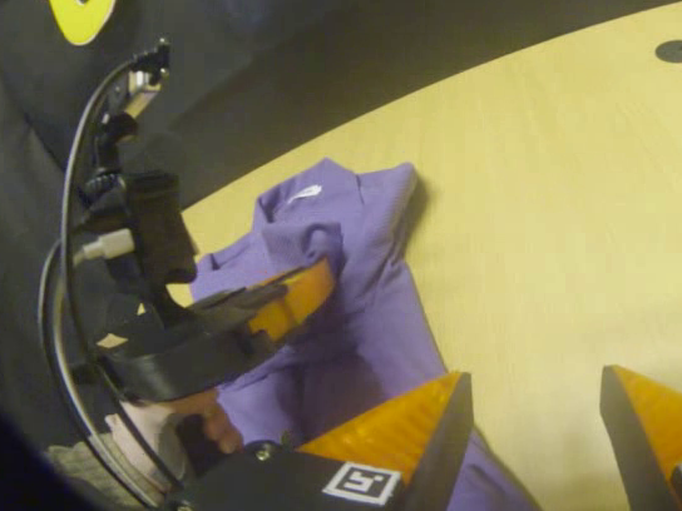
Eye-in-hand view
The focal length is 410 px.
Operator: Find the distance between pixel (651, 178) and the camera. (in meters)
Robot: Close to 0.236 meters.
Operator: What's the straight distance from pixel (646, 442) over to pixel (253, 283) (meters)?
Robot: 0.430 meters or so.
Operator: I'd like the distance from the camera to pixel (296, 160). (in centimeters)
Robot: Its depth is about 64.3 centimeters.
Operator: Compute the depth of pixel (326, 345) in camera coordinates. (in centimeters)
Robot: Close to 34.9 centimeters.
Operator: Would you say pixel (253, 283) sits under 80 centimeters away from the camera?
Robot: Yes
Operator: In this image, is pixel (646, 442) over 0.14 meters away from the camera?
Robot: No
